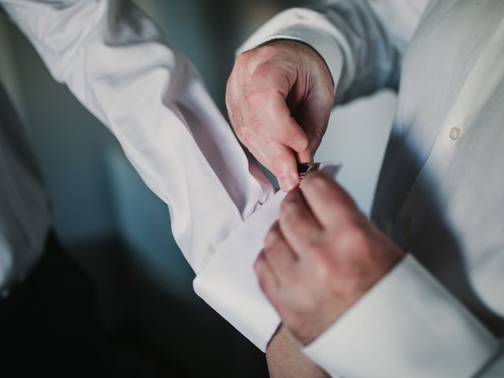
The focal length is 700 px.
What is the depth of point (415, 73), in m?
0.59
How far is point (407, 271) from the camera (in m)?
0.40
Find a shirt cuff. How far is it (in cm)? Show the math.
Pixel: (242, 278)
Edges: (239, 330), (268, 199)
Span in pixels = sqrt((268 - 239)^2 + (330 - 199)^2) = 134 px
Actual span ≈ 9.0 cm
Depth = focal length * actual span / span in pixels = 700 * 9.0 / 134 = 47.0 cm
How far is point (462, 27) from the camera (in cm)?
54.8
